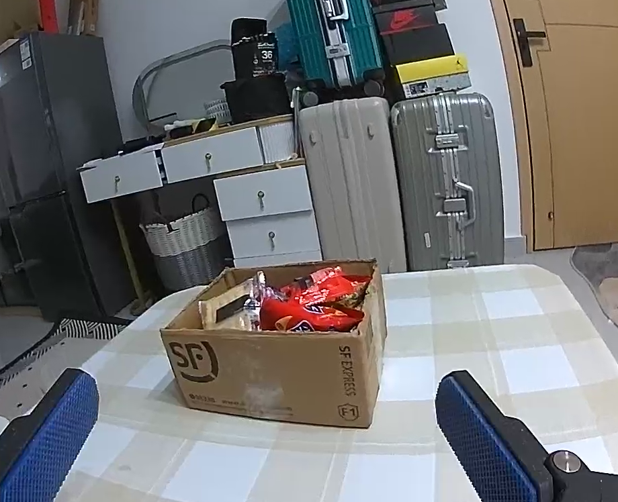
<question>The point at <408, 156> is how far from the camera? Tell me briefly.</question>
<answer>I'd estimate 1.36 metres.</answer>
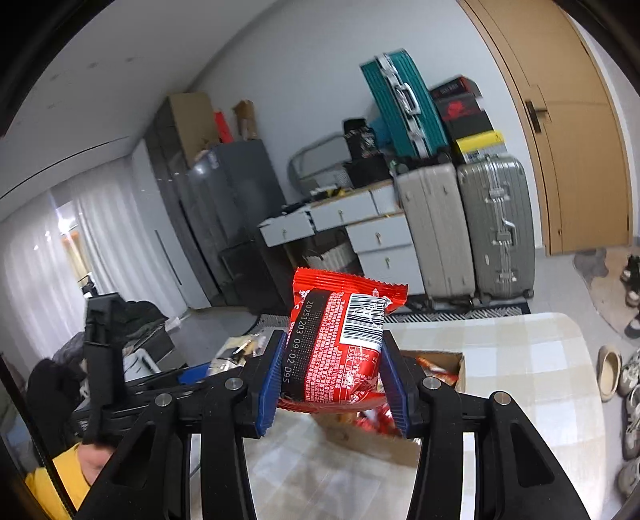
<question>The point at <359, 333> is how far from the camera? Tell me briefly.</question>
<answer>I'd estimate 0.11 metres.</answer>
